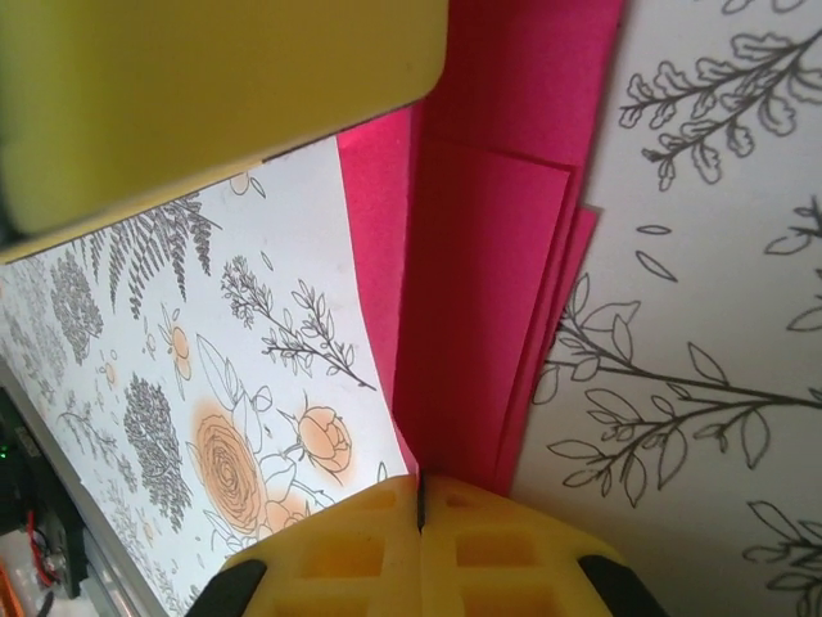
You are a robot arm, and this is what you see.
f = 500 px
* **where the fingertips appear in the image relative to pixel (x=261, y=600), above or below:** Above.
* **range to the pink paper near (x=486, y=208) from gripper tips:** 55mm.
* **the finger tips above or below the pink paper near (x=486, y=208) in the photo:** Below.
